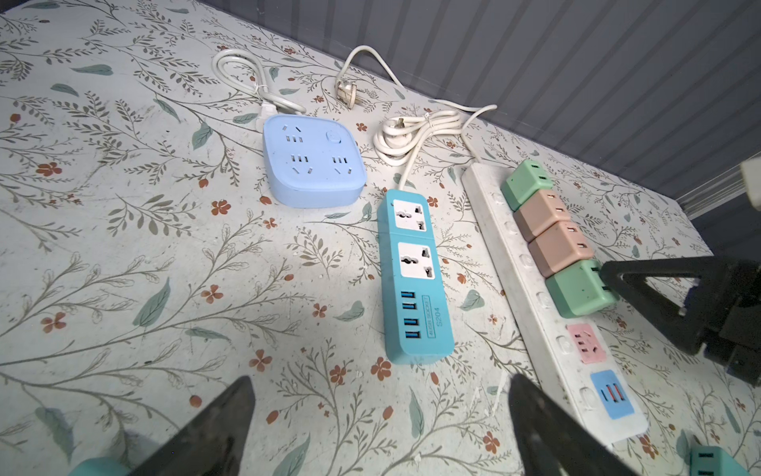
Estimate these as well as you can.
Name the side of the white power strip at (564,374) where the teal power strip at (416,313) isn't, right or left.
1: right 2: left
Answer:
1
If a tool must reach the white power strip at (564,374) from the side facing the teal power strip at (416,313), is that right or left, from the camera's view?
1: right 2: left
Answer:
2
